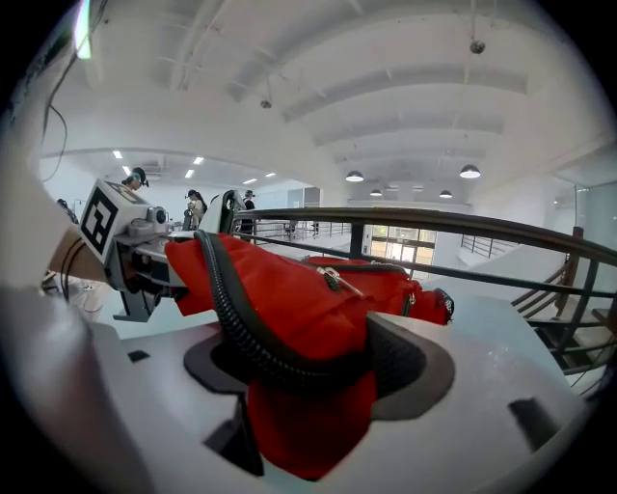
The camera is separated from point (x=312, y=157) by 4.7 m.
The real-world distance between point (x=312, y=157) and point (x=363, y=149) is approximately 1.9 m.
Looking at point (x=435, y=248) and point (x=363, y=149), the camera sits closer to point (x=363, y=149).
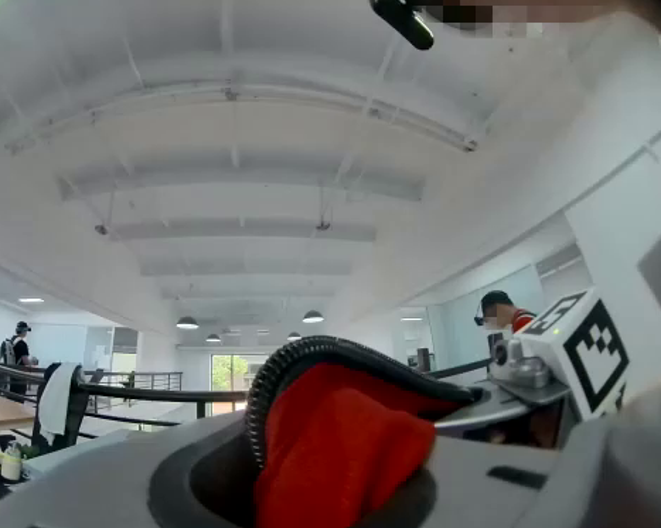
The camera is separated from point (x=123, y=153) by 1.8 m.
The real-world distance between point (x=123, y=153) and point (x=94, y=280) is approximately 2.7 m.
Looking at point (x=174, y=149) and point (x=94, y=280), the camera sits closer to point (x=174, y=149).
